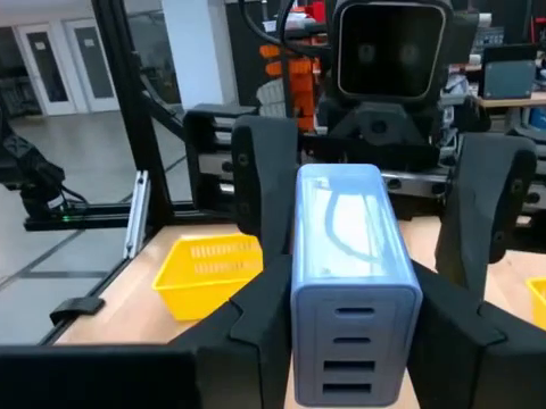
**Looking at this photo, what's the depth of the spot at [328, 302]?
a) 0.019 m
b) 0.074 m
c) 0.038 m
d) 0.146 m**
b

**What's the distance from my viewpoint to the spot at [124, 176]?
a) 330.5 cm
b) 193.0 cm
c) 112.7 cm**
a

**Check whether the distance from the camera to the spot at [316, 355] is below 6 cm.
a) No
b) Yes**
a

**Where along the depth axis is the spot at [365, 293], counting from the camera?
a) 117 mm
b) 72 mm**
b

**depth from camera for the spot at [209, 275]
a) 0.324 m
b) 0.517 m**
b

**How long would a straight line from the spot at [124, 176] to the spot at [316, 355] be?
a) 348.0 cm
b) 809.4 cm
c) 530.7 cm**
a

